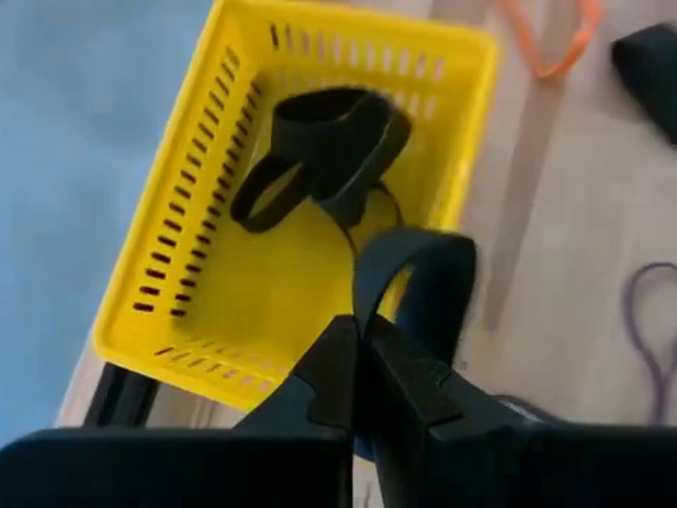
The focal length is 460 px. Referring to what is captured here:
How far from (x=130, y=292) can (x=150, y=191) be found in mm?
39

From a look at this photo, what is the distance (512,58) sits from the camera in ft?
0.728

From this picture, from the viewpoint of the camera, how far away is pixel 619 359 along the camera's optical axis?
0.637ft

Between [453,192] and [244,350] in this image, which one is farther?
[244,350]

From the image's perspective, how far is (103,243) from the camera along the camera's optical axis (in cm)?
115.8

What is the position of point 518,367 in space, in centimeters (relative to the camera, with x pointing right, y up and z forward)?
(7.7, -4.9, 19.8)

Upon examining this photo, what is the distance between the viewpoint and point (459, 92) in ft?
0.607

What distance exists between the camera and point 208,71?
18.0 centimetres

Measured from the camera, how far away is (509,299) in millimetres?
203

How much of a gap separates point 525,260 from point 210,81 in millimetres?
154

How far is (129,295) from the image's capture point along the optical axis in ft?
0.552

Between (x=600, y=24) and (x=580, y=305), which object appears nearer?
(x=580, y=305)

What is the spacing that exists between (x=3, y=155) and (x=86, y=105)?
0.280m

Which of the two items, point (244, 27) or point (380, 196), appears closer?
point (244, 27)

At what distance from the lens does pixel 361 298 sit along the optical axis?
4.20 inches

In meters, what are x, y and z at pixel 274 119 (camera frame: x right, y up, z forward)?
(-0.027, 0.056, 0.188)

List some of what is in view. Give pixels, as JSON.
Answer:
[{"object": "black band", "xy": [418, 289]}]

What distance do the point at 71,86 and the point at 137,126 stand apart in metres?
0.250
